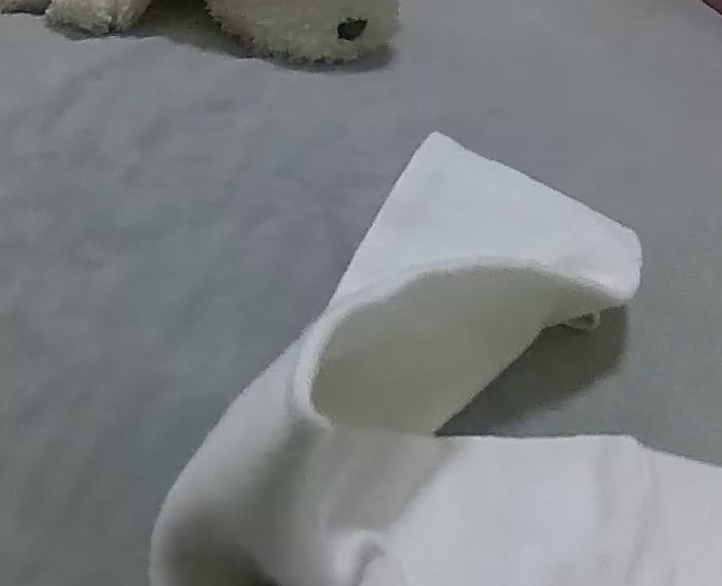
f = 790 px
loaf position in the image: Not found.
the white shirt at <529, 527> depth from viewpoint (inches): 7.3
